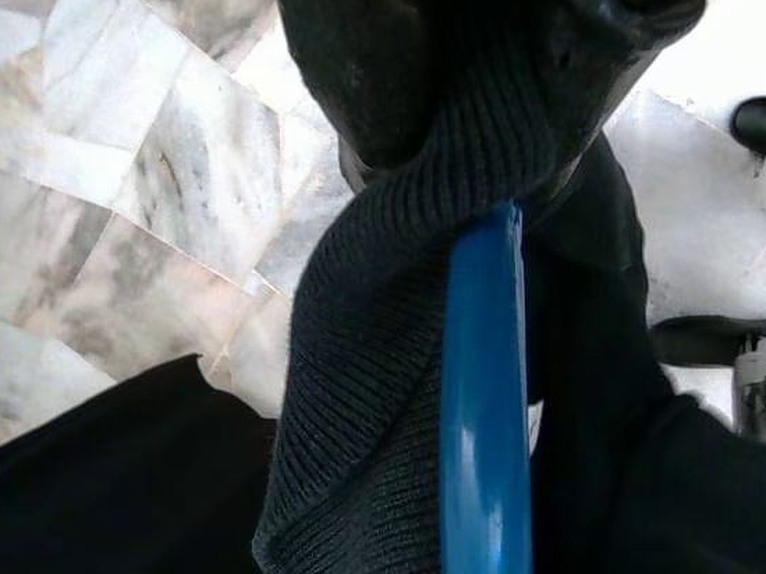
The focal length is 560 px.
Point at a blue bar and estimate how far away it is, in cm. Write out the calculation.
Pixel: (485, 463)
Edges: (441, 390), (526, 388)
Span in pixels = √((526 − 441)² + (390 − 388)²) = 85 px
True span ≈ 1.0 cm
Distance from the camera = focal length × true span / span in pixels = 560 × 1.0 / 85 = 6.6 cm
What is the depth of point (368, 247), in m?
0.072
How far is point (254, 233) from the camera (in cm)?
92.7
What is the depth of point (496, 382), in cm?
6.7
